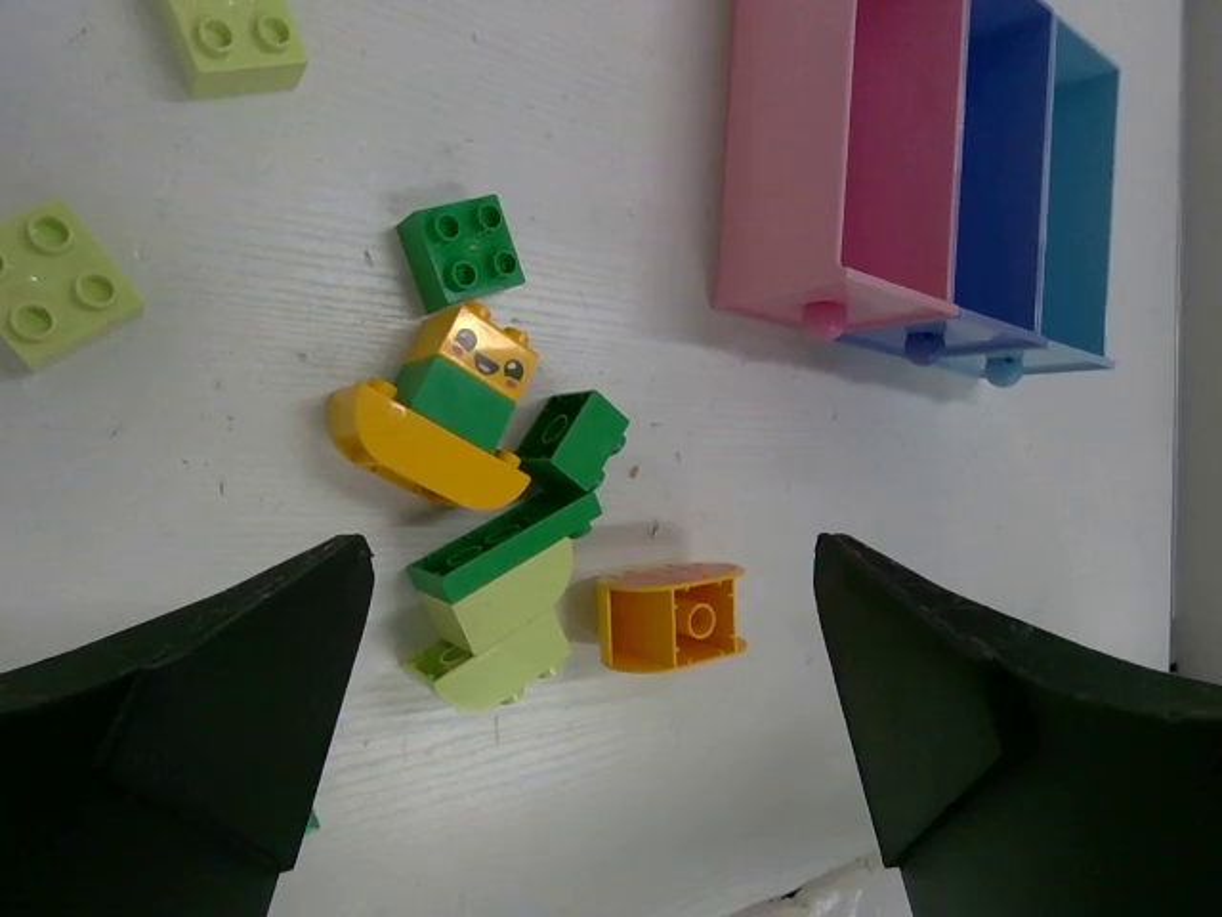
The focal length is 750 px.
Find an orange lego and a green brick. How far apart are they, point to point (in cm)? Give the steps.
Orange lego: pixel (379, 434), depth: about 22.3 cm
Green brick: pixel (461, 249), depth: about 24.8 cm
Difference in the image plane: about 6.6 cm
Depth difference = 24.8 - 22.3 = 2.5 cm
Total distance = sqrt(difference in the image plane^2 + depth difference^2) = sqrt(6.6^2 + 2.5^2) = 7.1 cm
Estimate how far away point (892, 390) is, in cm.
41.0
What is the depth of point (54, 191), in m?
0.202
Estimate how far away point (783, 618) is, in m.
0.364
